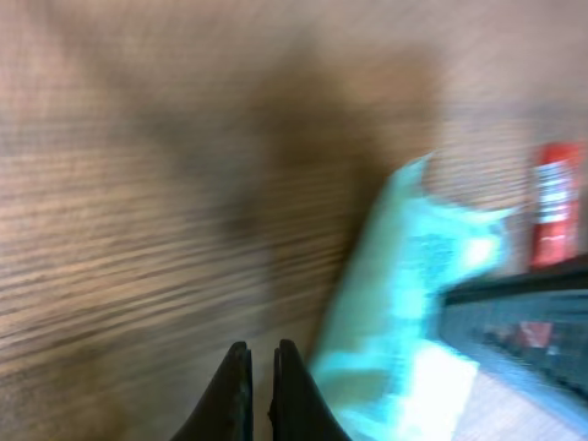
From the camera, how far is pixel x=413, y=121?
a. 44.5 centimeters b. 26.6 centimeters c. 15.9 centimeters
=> c
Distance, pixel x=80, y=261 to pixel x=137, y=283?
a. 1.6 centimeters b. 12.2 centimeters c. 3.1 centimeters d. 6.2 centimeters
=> a
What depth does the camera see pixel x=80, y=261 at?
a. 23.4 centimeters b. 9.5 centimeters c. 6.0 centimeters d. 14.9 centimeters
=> b
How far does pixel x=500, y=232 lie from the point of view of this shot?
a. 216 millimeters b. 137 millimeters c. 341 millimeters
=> a
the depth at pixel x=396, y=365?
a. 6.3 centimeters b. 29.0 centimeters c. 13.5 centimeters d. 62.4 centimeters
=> c
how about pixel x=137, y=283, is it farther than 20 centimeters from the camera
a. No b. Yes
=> a
